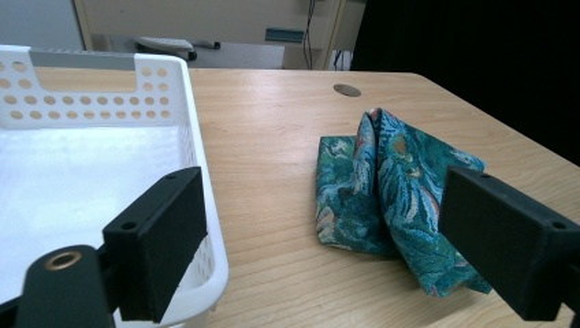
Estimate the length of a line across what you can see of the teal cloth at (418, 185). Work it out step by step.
Real span ~ 11.0 cm
Endpoints: (385, 256), (440, 141)
Apparent span = sqrt((440 - 385)**2 + (256 - 141)**2) = 127 px
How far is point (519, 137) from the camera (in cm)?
48.2
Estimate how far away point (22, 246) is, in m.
0.19
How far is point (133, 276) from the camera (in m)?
0.06
